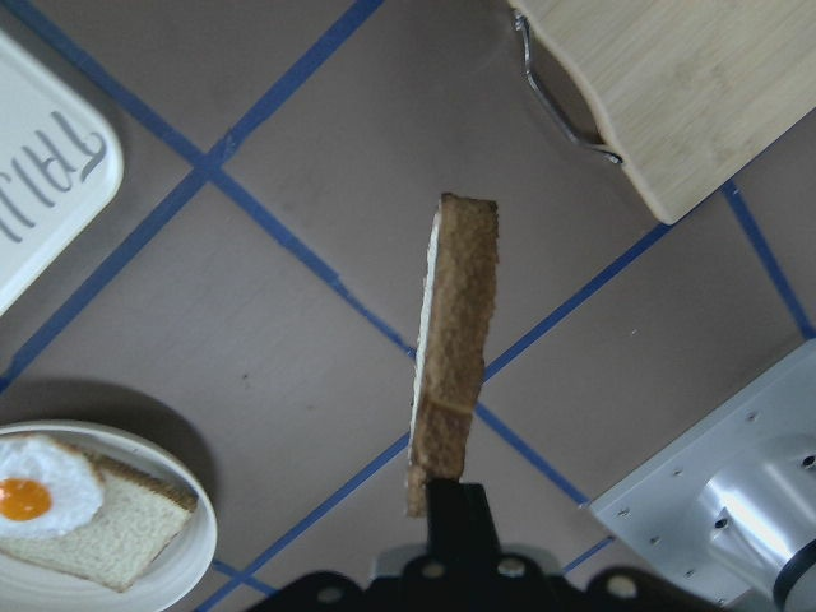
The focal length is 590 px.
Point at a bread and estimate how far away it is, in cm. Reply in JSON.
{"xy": [463, 249], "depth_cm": 15.2}
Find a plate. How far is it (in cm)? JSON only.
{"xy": [29, 587], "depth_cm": 44.0}
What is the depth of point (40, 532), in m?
0.398
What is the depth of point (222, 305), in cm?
37.3
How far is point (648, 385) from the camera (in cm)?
48.0
